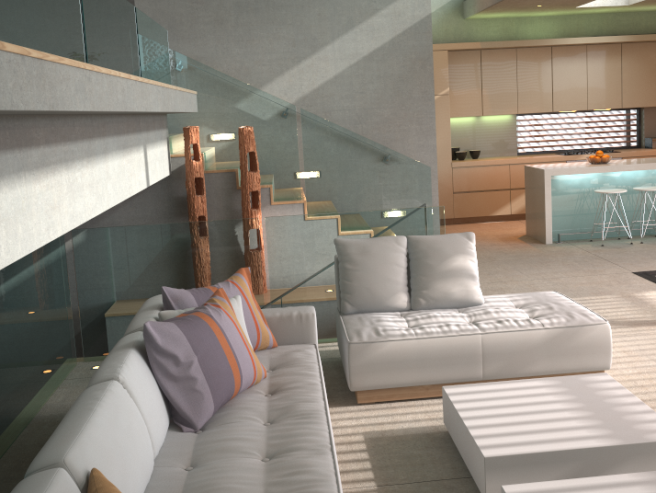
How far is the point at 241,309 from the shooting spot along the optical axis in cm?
435

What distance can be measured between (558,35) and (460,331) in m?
8.44

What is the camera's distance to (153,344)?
11.7ft

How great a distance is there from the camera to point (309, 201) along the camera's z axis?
26.5ft

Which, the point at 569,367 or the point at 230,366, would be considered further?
the point at 569,367

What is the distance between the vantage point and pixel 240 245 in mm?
5970

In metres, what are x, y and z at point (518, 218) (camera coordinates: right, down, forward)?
(2.78, -0.41, 11.75)

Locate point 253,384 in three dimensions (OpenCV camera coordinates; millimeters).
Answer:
(-363, 668, 4003)

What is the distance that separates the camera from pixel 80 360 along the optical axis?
20.0 feet

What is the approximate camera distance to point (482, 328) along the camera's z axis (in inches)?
188

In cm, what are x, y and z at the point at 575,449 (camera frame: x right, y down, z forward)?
(105, 86, 345)

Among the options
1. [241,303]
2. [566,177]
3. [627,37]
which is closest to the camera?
[241,303]

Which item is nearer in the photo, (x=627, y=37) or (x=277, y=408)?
(x=277, y=408)

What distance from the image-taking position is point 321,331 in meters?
6.11

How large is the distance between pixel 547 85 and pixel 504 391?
8.37 metres

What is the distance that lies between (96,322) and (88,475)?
3.63m

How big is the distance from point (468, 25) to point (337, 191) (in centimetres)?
501

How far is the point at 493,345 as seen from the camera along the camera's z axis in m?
4.75

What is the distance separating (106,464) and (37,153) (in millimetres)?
1581

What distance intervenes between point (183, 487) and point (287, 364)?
1.39 metres

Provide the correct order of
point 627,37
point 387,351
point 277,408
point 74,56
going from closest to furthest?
point 277,408 → point 74,56 → point 387,351 → point 627,37

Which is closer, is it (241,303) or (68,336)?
(241,303)

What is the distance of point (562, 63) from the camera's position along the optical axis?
11.6 m
